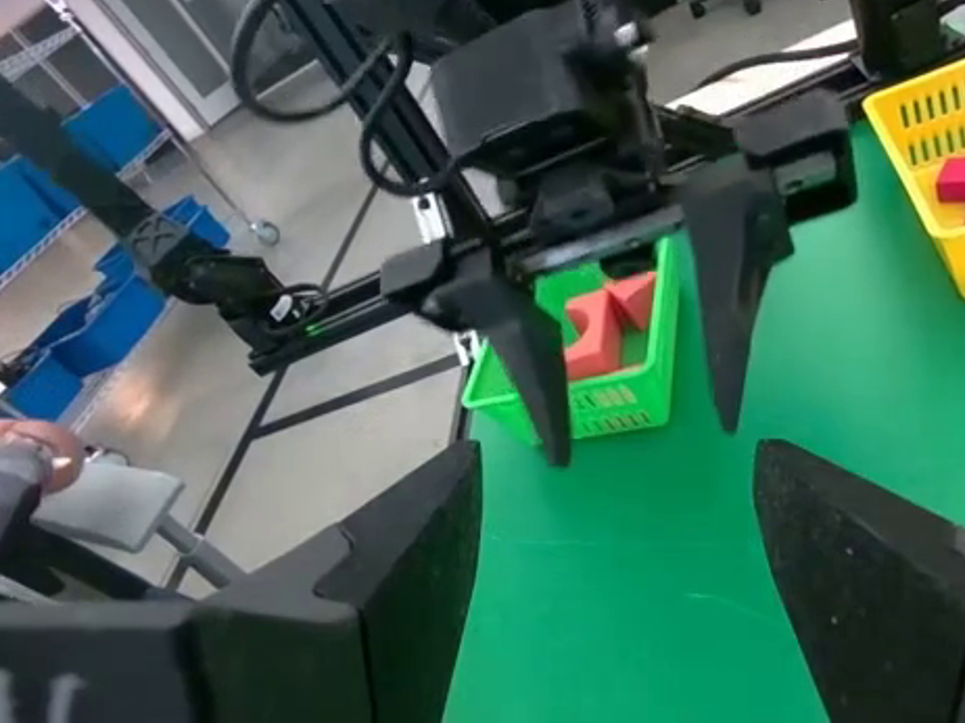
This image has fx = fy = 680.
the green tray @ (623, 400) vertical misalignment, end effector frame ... down: 9 centimeters
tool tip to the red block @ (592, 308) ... 32 centimeters
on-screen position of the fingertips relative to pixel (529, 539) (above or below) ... above
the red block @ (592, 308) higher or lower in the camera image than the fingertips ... higher
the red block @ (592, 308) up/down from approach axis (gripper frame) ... down: 7 centimeters
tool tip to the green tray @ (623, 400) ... 24 centimeters
